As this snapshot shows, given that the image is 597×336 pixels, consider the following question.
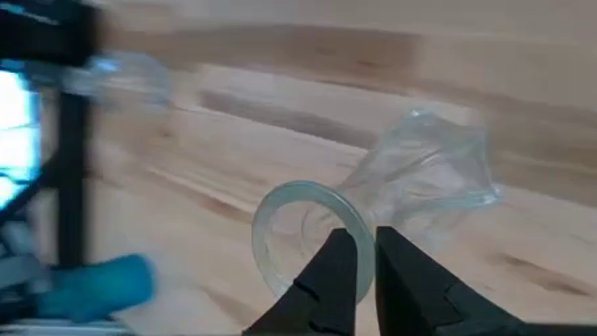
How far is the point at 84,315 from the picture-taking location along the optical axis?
58.3cm

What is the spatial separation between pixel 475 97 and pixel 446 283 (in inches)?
9.08

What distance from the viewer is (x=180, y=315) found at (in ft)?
1.666

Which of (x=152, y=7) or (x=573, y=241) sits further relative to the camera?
(x=152, y=7)

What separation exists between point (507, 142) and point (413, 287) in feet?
0.744

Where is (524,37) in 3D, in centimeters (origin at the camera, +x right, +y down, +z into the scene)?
(13.7, -7.9, 25.3)

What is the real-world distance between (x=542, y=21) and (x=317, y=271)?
243 mm

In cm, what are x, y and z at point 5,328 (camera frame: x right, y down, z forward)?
(-38.1, 21.0, 57.4)

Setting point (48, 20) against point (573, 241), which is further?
point (48, 20)

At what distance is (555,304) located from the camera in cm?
25.4

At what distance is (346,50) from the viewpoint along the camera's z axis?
13.14 inches

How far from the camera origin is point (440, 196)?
294 mm

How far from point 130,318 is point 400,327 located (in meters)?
0.590

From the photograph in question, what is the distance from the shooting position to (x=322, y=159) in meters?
0.358

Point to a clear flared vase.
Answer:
[414,180]

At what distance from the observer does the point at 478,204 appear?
27.9 centimetres

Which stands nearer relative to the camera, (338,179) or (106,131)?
(338,179)

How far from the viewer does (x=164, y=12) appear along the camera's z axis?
1.553ft
